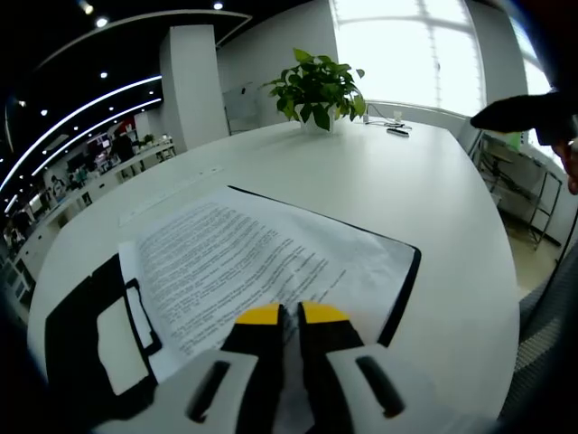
What's the camera depth reading for pixel 330,107?
0.596 metres
the depth at the page at 245,262?
0.155 metres
Can you tell how far pixel 138,134 is from the camera?
4.150 metres
